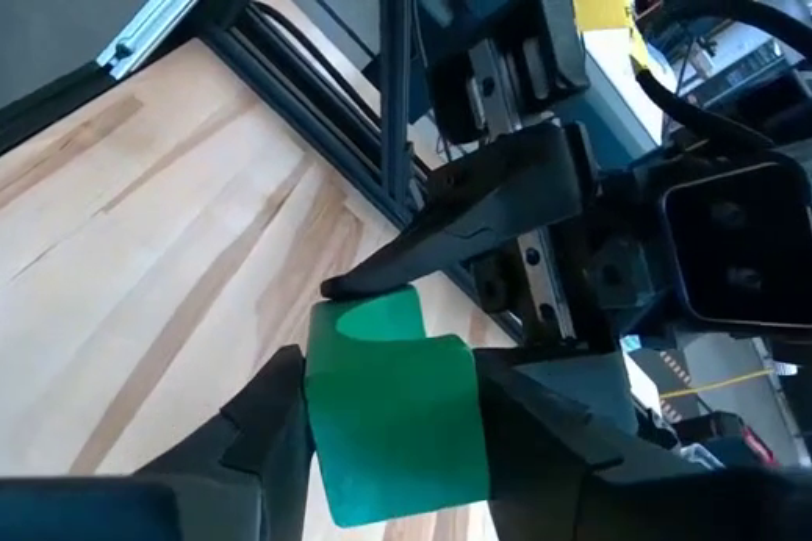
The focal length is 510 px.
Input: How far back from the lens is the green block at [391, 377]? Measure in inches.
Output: About 3.4 in from the camera.
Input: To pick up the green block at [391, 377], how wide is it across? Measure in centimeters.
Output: Just about 2.9 cm.
